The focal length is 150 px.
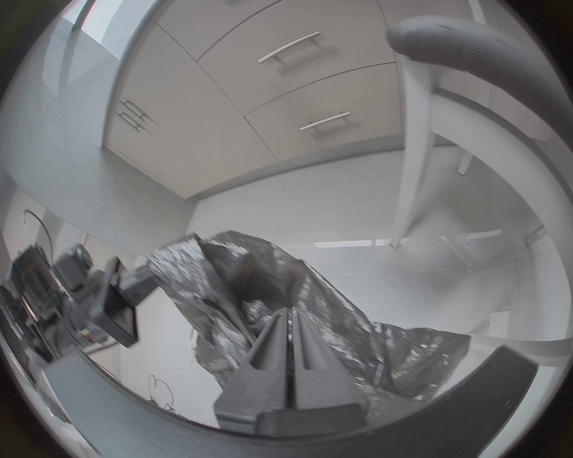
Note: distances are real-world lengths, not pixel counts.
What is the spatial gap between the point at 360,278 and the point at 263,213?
0.458m

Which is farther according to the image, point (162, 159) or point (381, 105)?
point (162, 159)

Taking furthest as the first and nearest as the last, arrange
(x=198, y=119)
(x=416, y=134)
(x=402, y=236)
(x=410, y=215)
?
(x=198, y=119), (x=402, y=236), (x=410, y=215), (x=416, y=134)

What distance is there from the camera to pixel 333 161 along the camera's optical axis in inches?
23.60

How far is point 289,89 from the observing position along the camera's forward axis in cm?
32.4

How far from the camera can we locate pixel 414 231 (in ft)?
1.173

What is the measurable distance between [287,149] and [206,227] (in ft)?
2.116

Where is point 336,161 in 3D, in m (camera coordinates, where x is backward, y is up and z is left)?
(-0.591, 0.282, -0.209)

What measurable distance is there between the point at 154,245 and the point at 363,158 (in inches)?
47.22

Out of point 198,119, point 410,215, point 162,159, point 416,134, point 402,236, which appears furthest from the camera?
point 162,159

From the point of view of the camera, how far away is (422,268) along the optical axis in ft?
1.026

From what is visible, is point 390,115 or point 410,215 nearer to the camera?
point 410,215

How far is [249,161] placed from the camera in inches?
23.81

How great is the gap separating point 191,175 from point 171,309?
2.601 ft

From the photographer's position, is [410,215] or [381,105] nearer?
[410,215]

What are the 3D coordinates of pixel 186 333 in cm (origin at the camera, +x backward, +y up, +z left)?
(-59.8, -51.8, 49.9)

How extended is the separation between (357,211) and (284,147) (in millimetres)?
336

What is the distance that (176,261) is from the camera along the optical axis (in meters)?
0.122

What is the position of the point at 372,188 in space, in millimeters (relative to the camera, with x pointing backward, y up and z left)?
(-469, 139, -292)

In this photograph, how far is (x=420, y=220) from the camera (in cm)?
35.6

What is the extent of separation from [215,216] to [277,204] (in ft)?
1.430

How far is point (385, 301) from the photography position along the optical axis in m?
0.330

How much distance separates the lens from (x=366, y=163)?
519mm
